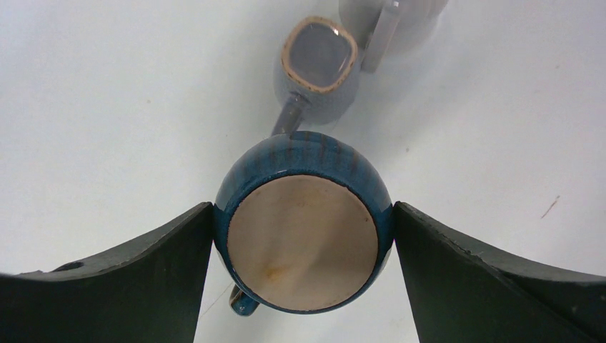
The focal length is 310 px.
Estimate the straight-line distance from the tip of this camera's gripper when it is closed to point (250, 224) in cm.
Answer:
3.6

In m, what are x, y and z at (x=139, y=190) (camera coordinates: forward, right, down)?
(0.275, -0.149, 0.016)

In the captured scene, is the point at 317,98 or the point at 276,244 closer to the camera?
the point at 276,244

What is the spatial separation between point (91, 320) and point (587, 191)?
1.191 feet

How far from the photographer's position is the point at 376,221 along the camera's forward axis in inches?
4.75

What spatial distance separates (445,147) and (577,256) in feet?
0.514

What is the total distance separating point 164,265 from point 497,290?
8.8 centimetres

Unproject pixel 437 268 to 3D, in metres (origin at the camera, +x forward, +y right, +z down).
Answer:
(0.098, 0.042, 0.031)

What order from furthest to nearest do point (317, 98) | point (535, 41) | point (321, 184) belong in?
point (535, 41)
point (317, 98)
point (321, 184)

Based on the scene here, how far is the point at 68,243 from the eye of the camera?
279mm

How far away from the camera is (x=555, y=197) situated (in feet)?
0.894

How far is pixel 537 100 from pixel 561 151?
5.0cm

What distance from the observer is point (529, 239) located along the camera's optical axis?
0.900ft

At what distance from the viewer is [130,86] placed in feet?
0.889

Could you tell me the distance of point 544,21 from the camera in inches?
10.43

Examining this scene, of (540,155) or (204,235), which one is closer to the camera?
(204,235)

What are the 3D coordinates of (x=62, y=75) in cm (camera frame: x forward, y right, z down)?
(27.1, -21.7, -8.7)

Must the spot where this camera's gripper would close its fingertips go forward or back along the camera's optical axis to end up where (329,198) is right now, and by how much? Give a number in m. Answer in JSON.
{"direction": "back", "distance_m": 0.031}

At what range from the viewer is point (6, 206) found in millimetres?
277

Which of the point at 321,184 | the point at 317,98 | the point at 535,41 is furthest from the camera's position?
the point at 535,41

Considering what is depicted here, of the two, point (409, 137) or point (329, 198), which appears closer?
point (329, 198)

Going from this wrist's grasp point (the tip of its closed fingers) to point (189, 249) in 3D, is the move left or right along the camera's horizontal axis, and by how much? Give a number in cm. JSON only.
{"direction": "left", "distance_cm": 4.1}

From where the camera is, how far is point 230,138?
27.2cm

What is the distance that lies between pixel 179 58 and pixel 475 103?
263mm

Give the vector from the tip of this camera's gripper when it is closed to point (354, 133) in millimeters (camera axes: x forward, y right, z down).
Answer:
(122, 44, -52)

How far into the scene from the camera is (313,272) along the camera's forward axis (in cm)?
12.5

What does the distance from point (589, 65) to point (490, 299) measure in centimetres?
31.0
